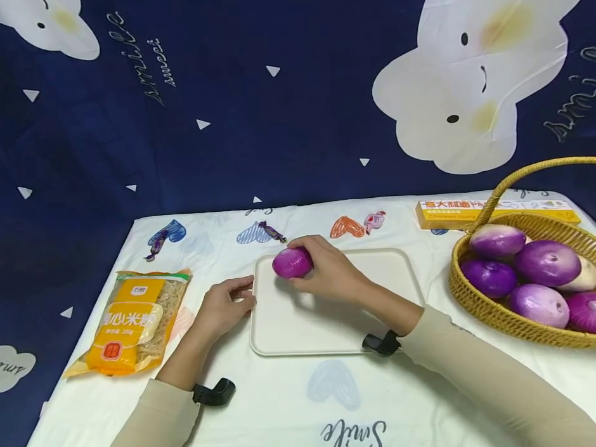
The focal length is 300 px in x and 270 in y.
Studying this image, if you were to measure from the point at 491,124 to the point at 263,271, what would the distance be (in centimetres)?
51.3

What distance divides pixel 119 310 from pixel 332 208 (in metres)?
0.498

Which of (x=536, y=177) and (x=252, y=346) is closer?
(x=252, y=346)

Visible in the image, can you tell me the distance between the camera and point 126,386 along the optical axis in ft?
1.445

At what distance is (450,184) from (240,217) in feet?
1.617

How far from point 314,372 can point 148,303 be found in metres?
0.307

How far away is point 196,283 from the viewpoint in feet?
1.898

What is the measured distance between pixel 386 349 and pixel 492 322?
0.628 ft

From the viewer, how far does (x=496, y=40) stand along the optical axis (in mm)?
472

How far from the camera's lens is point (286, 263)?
0.494 metres

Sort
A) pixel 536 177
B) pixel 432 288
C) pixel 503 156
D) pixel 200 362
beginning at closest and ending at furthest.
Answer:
pixel 200 362, pixel 432 288, pixel 503 156, pixel 536 177

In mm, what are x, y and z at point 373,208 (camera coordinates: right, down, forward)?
(174, -39, 708)

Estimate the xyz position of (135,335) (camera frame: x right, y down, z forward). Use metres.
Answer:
(-0.262, 0.200, 0.461)

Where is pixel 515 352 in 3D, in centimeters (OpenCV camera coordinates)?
(32.6, 21.7, 47.4)

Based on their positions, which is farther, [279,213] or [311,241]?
[279,213]

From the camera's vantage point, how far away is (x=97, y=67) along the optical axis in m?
0.451

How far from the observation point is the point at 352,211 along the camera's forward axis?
70.6 centimetres

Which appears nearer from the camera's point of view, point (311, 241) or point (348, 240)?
point (311, 241)

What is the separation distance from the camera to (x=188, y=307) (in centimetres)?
54.7

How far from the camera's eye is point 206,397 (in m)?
0.401

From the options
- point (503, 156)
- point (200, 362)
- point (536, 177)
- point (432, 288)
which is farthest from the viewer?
point (536, 177)

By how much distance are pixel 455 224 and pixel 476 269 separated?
0.157m

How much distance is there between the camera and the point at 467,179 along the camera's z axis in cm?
69.6
